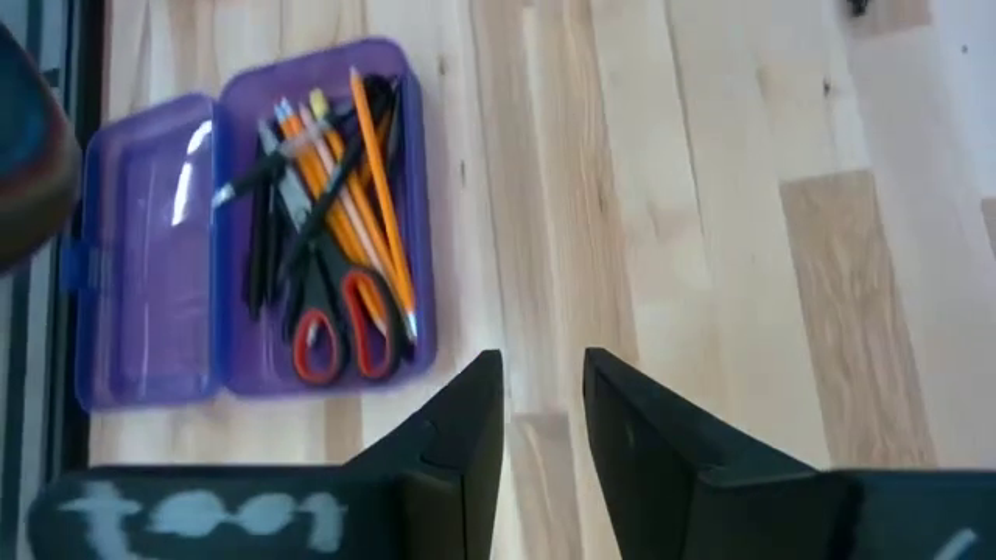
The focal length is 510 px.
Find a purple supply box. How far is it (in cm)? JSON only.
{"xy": [171, 341], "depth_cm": 36.0}
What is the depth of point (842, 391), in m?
0.26
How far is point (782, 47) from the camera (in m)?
0.29
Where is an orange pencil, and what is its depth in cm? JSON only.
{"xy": [371, 142], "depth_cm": 31.1}
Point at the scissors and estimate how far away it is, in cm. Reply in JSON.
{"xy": [327, 277], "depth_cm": 31.1}
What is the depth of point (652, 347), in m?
0.28
